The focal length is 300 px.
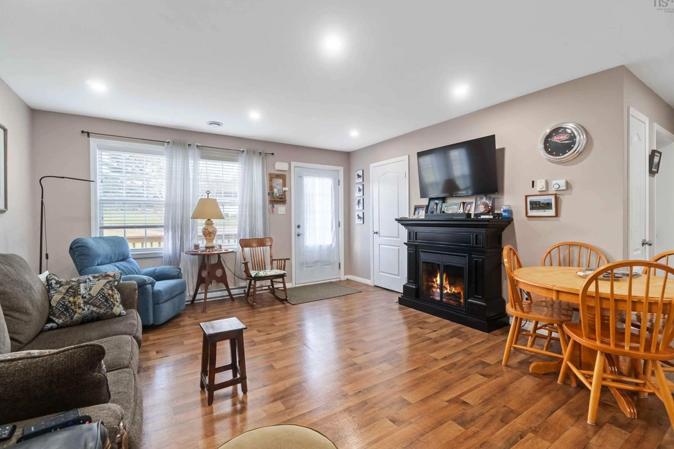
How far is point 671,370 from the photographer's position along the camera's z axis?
1748 mm

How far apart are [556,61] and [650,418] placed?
8.48 ft

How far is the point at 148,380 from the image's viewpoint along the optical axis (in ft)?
7.37

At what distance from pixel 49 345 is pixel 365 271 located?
4.32m

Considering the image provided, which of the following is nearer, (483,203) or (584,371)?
(584,371)

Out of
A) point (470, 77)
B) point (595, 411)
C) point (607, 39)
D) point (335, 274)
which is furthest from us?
point (335, 274)

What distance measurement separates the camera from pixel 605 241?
8.66 feet

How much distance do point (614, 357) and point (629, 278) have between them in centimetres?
85

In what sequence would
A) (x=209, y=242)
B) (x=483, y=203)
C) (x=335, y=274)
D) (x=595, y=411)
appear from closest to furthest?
(x=595, y=411), (x=483, y=203), (x=209, y=242), (x=335, y=274)

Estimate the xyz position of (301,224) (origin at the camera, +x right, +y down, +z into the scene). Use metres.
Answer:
(-0.63, -0.01, 5.39)

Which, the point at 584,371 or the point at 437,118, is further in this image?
the point at 437,118

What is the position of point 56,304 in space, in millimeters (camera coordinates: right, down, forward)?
(-1897, 543, 2096)

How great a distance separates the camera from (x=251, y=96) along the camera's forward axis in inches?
125

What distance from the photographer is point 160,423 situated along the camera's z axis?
1783 mm

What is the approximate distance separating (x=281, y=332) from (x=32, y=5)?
3039mm

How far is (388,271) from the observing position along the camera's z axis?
16.3ft

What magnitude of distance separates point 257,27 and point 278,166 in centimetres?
311

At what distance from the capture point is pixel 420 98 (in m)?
3.25

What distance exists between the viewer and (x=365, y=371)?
234 centimetres

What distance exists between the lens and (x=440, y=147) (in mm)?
3972

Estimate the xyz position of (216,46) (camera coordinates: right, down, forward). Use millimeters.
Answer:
(-889, -1323, 2264)

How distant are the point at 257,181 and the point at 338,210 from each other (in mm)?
1641

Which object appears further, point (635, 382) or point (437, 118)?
point (437, 118)
